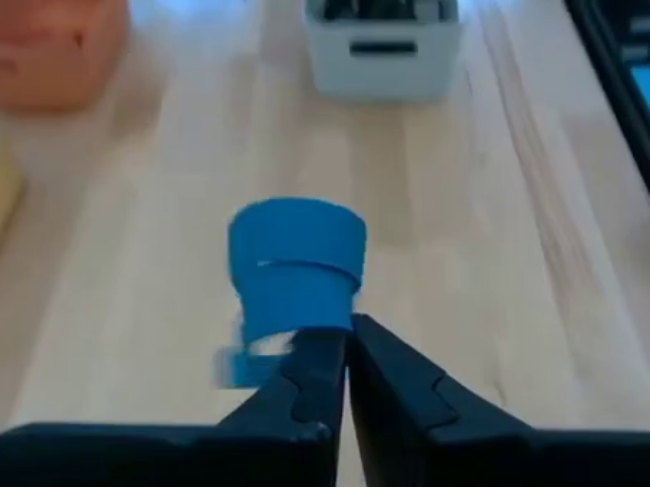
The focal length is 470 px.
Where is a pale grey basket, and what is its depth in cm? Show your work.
Location: (380, 59)
Endpoints: (308, 50), (458, 50)
Apparent size = 458 − 308 = 150 px
Physical size ≈ 12.5 cm
Depth = focal length × physical size ÷ apparent size = 470 × 12.5 ÷ 150 = 39.2 cm
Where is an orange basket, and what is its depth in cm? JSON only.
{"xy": [32, 49], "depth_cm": 39.8}
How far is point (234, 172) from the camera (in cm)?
40.9
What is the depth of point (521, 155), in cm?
39.5
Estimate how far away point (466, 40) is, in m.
0.48
